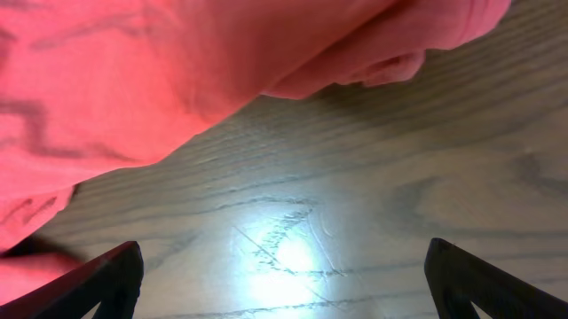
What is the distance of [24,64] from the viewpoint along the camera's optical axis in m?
0.194

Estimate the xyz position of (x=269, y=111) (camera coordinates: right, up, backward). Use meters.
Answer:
(-0.008, 0.030, -0.183)

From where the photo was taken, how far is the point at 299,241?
0.633ft

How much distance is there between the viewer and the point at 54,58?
19.1 centimetres

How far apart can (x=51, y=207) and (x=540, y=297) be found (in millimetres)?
270

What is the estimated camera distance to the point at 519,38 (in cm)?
15.9

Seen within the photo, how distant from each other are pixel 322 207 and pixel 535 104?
13.6 cm

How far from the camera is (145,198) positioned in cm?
20.3

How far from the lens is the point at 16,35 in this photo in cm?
19.1

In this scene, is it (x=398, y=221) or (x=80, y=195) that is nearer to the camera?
(x=398, y=221)

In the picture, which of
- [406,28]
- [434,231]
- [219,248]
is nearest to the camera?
[406,28]

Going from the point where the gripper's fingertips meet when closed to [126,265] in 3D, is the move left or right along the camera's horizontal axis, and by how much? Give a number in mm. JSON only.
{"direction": "left", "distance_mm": 47}

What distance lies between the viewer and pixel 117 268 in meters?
0.081

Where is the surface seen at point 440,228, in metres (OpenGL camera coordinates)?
(0.100, -0.044, -0.180)

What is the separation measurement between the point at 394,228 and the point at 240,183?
0.339 ft

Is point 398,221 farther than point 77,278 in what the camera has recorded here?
Yes

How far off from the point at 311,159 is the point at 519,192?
0.412 feet

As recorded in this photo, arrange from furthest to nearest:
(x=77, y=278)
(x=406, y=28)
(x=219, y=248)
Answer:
1. (x=219, y=248)
2. (x=406, y=28)
3. (x=77, y=278)

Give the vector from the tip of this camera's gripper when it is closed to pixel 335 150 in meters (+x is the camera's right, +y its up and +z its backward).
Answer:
(0.034, 0.040, -0.086)

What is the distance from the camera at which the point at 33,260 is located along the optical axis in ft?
0.708

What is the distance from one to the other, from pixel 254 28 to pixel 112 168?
134mm

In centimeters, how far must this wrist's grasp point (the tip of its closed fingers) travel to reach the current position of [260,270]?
11.4

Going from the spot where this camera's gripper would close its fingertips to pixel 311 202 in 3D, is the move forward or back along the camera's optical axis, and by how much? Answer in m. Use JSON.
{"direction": "forward", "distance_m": 0.093}

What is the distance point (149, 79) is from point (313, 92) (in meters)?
0.105

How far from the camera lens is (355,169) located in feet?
0.595

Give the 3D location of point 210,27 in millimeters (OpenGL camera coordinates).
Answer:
(-42, 78, -172)

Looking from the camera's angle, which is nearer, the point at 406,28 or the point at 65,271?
the point at 406,28
